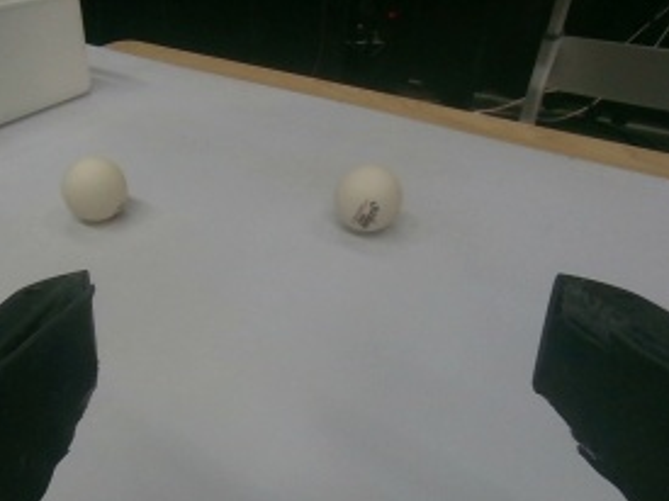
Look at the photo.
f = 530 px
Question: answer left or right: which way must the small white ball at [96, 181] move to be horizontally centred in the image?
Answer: Right

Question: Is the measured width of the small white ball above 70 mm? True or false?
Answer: False

